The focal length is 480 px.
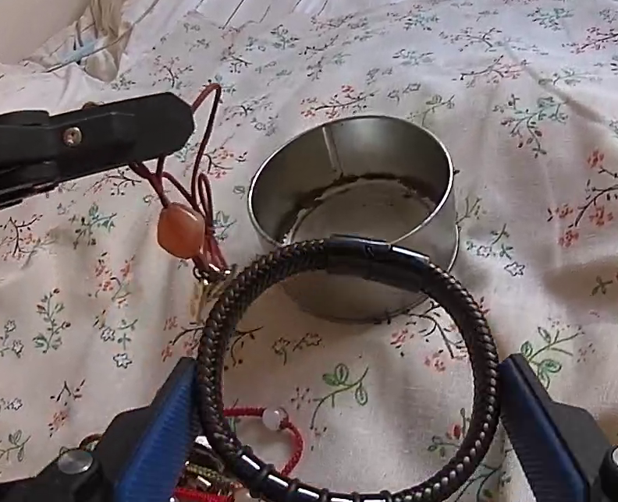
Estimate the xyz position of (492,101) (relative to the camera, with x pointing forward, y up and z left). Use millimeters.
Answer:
(271, 93, -112)

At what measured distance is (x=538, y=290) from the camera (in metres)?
0.20

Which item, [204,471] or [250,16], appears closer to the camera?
[204,471]

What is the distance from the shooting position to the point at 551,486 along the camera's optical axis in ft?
0.24

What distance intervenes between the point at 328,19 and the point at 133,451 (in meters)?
0.57

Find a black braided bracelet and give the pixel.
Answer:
[349,376]

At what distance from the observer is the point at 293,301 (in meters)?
0.24

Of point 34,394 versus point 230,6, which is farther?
point 230,6

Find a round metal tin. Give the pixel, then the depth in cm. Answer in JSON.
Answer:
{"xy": [357, 220], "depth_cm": 26.4}

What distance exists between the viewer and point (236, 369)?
0.741ft

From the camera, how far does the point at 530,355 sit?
16.6 centimetres

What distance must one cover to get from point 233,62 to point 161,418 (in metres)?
0.47

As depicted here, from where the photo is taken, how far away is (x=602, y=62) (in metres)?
0.28

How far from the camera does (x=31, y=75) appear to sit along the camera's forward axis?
56.1cm

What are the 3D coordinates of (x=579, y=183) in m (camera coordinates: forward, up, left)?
(0.208, 0.033, -0.133)

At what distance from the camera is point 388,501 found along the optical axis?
0.308 ft

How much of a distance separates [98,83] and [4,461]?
1.677 feet

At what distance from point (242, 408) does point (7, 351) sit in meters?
0.20

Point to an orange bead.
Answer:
(175, 224)
